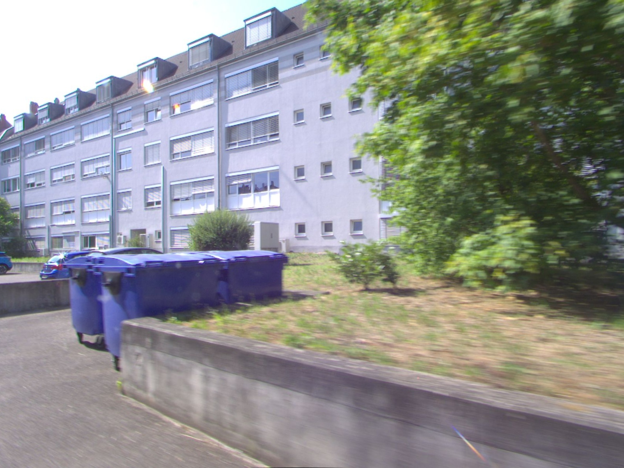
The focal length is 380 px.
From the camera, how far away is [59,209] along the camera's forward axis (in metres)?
34.7

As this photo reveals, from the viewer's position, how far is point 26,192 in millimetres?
37827

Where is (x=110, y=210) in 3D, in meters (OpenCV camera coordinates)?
(-16.36, -1.84, 30.52)

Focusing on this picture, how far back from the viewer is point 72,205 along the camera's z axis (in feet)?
110

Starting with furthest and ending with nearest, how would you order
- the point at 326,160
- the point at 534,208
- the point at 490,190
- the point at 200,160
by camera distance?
the point at 200,160 > the point at 326,160 > the point at 490,190 > the point at 534,208

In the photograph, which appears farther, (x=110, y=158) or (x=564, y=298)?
(x=110, y=158)

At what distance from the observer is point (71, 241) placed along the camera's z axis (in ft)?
110

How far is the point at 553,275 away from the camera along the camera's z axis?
4.10 meters

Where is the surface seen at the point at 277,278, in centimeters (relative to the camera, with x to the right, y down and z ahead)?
(-51, 64, 570)

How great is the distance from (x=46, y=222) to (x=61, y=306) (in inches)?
1300

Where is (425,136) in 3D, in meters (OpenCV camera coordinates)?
(1.29, -1.07, 4.46)

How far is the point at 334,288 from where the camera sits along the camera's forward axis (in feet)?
22.6

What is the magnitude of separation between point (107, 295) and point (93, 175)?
32.3 m

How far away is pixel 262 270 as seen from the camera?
18.0 ft

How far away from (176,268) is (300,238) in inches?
671

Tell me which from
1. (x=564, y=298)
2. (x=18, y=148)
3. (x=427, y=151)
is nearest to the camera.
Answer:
(x=427, y=151)

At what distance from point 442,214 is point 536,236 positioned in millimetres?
2438

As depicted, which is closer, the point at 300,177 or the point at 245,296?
the point at 245,296

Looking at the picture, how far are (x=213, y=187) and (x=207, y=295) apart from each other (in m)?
21.2

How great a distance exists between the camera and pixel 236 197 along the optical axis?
78.5ft

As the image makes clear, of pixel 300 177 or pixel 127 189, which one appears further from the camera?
pixel 127 189

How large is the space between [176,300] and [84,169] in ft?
113

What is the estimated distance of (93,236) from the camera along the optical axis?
33.9 m
